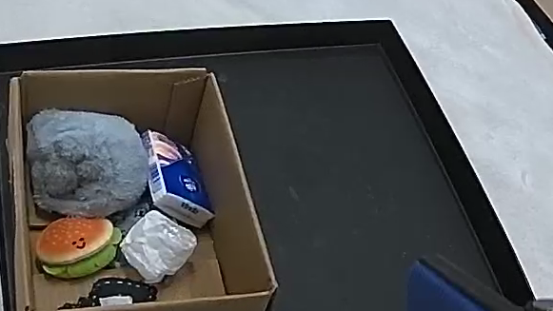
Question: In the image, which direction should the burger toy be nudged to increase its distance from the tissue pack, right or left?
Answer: Left.

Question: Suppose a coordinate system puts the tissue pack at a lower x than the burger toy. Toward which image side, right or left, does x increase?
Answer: Left.

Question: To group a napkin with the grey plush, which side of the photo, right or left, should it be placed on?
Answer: Left.

